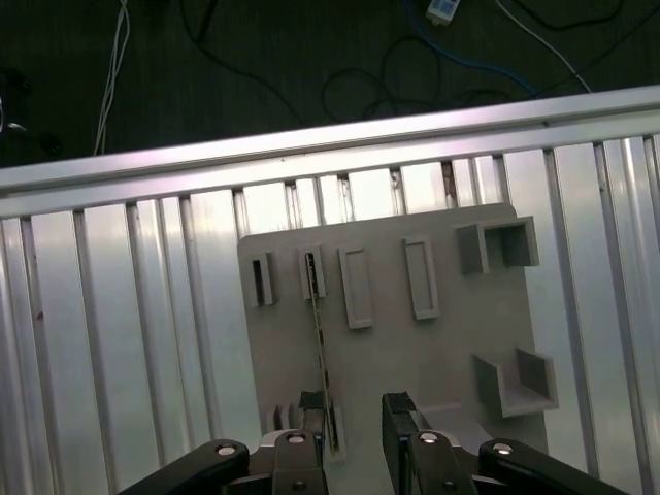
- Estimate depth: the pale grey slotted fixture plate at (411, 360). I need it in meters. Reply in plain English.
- The estimated depth of the pale grey slotted fixture plate at (411, 360) from the camera is 0.296 m.
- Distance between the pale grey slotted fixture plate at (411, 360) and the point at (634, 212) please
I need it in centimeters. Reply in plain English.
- In the real scene, the pale grey slotted fixture plate at (411, 360) and the point at (634, 212) are separated by 20.8 cm, point to point.
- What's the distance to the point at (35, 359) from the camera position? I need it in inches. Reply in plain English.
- The estimated depth of the point at (35, 359) from the camera is 11.8 in.
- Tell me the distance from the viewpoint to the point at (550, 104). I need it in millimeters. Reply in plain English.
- Looking through the camera, the point at (550, 104) is about 311 mm away.
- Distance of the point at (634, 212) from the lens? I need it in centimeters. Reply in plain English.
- The point at (634, 212) lies at roughly 31.2 cm from the camera.
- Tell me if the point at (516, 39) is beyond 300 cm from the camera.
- nope
